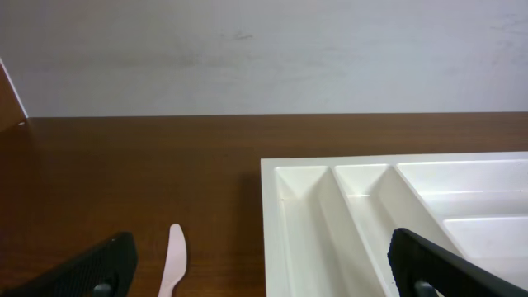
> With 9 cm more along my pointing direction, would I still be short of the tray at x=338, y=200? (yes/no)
yes
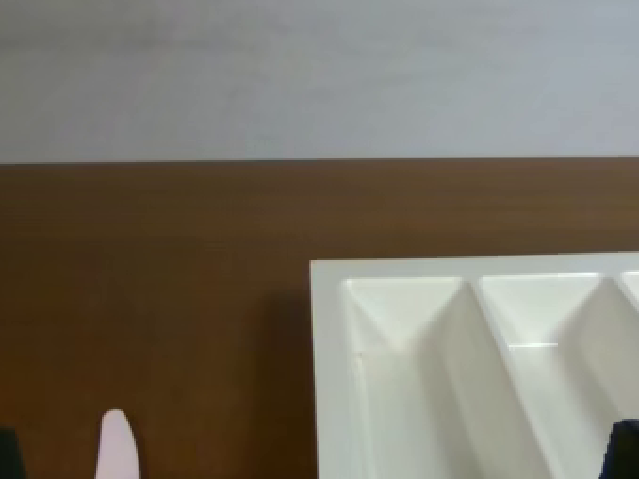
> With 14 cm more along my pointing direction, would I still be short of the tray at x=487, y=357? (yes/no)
yes
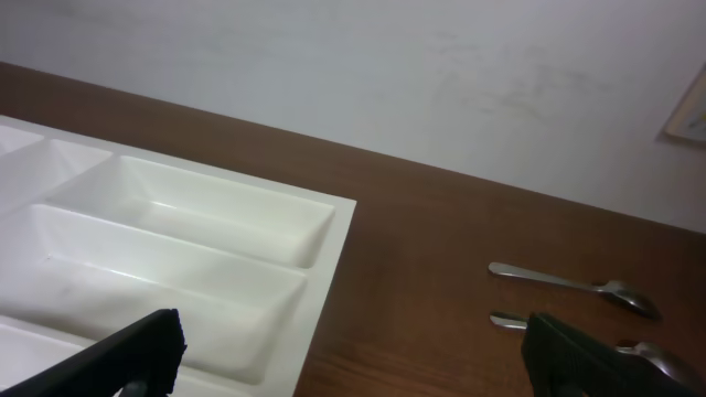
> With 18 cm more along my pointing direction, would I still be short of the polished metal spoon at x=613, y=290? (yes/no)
yes
